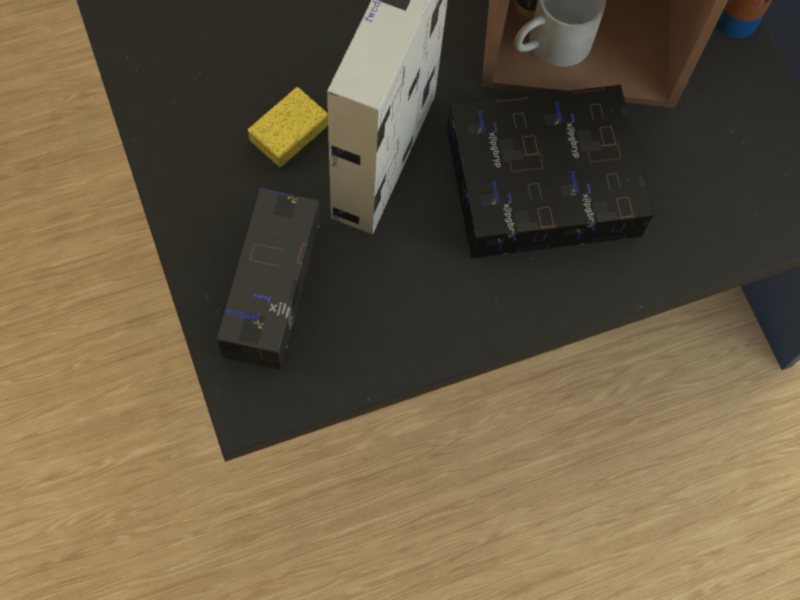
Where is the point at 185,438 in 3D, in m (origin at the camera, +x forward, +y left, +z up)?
(2.042, 0.356, -0.230)

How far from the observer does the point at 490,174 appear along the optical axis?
1461mm

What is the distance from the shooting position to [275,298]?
4.567 feet

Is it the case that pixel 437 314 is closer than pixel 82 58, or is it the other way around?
pixel 437 314

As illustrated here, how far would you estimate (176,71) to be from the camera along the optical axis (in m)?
1.567

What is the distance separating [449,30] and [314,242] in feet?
1.144

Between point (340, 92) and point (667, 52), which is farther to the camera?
point (667, 52)

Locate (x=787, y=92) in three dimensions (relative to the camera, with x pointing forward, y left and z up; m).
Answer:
(1.592, -0.501, 0.268)

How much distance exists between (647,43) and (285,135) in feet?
1.601

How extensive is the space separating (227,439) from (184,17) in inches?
22.31

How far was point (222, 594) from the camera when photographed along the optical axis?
1.954m

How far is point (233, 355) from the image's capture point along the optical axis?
4.643ft

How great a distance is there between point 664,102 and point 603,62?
3.69 inches

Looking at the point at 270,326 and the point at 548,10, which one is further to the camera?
the point at 548,10

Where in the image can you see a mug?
(560, 36)

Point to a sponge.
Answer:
[288, 128]

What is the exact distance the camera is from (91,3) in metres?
1.598

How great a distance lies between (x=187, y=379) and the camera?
207.8cm

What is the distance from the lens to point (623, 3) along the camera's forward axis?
161.6 centimetres
